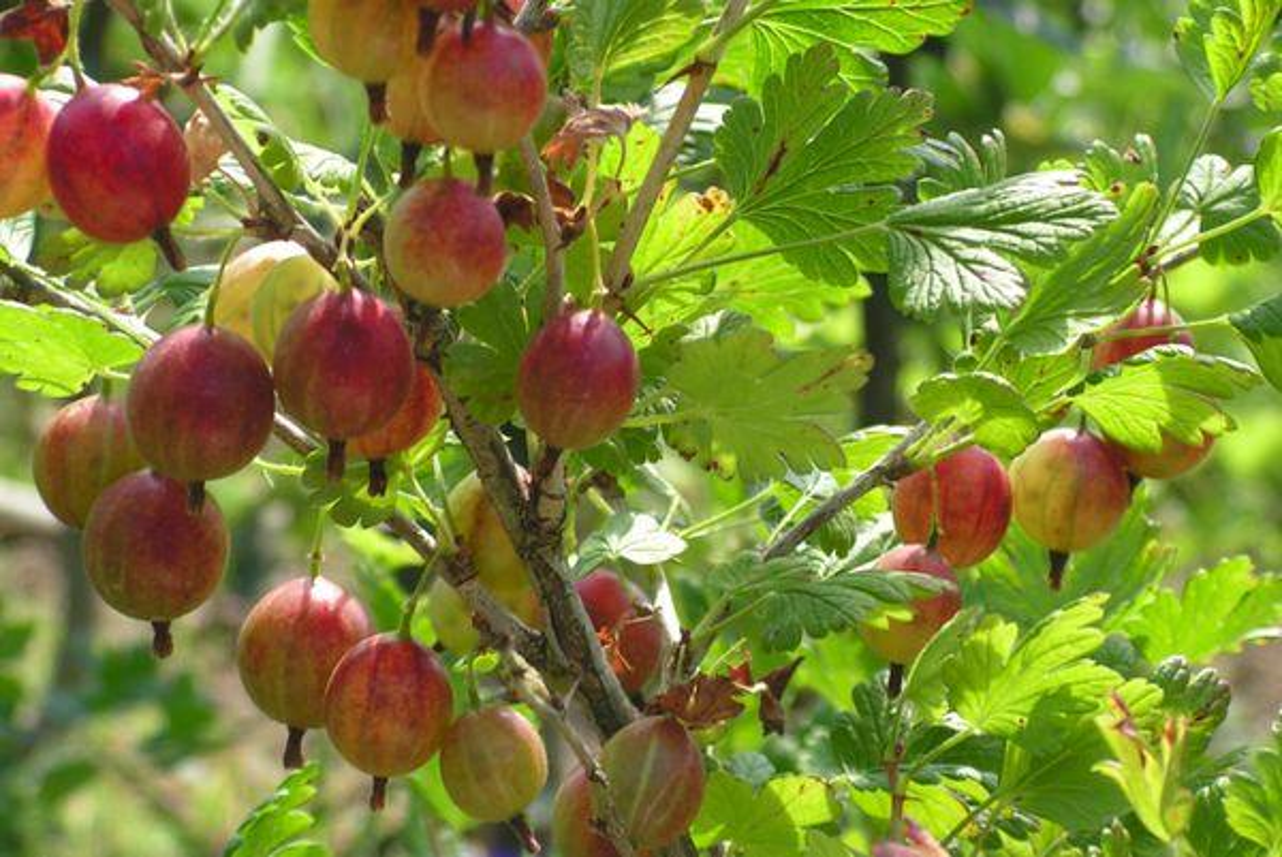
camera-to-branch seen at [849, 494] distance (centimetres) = 48
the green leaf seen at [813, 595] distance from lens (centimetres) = 47
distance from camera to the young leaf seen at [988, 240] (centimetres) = 46
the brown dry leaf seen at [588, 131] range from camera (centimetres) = 43
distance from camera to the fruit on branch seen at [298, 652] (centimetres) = 46
